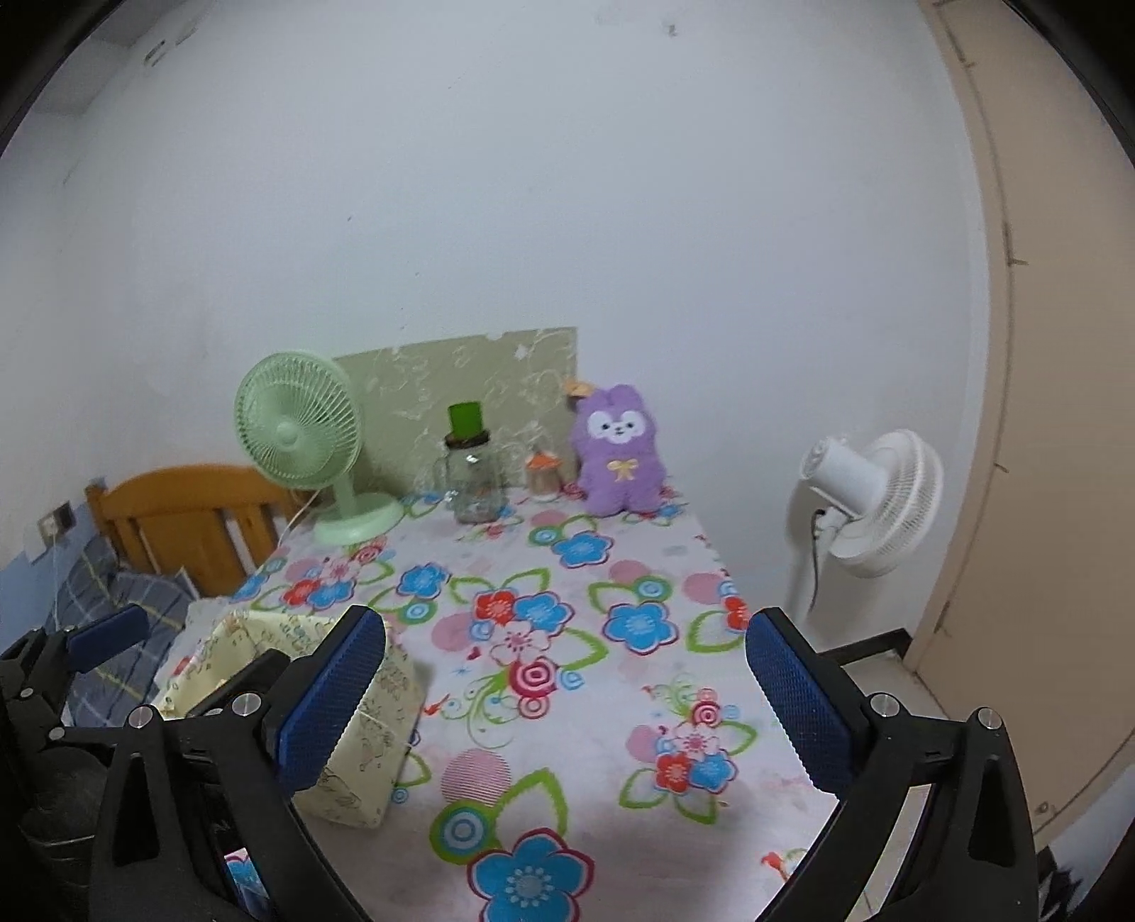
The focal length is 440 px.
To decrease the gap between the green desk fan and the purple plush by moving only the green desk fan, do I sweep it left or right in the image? right
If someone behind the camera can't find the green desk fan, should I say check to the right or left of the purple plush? left
